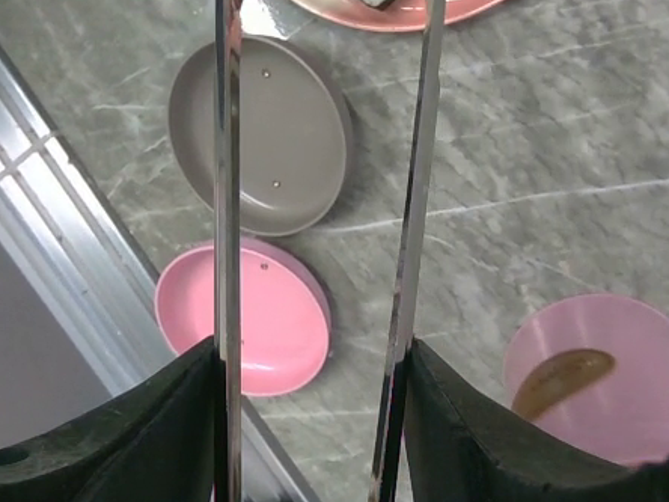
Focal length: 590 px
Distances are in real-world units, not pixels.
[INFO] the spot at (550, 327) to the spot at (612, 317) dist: 3.1 centimeters
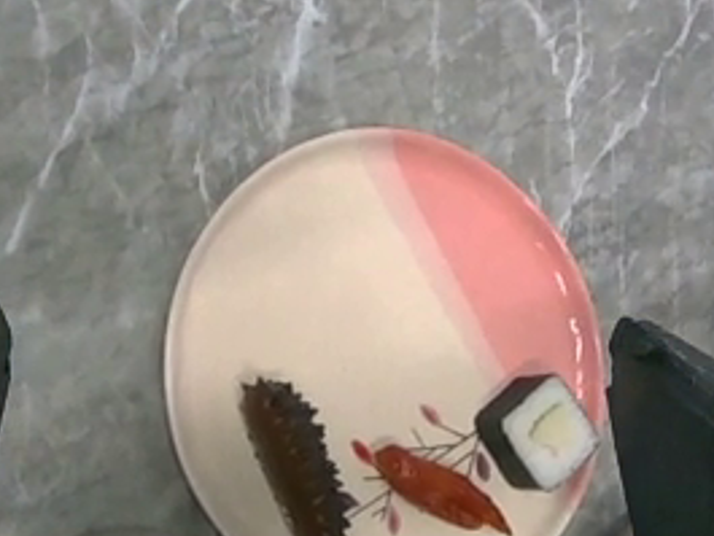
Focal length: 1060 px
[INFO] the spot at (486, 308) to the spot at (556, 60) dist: 14.1 centimeters
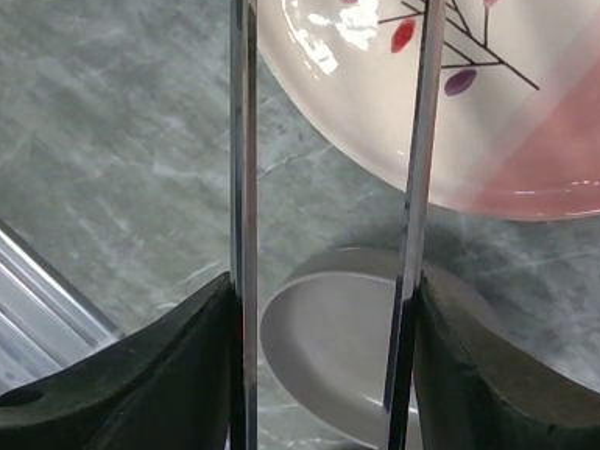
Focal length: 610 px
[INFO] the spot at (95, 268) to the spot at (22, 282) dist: 4.8 centimeters
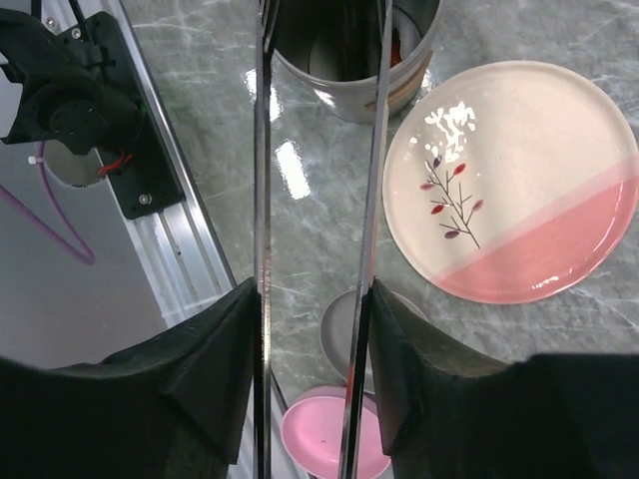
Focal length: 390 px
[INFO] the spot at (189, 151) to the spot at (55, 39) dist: 13.7 centimeters
